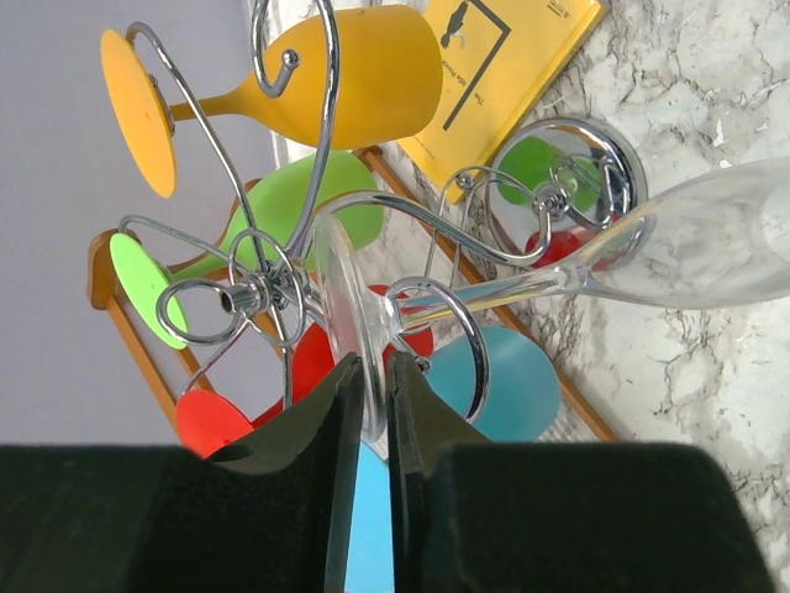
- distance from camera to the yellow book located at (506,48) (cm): 42.7
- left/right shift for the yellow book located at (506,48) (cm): right 10.6
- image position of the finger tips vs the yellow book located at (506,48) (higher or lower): lower
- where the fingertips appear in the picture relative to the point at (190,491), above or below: above
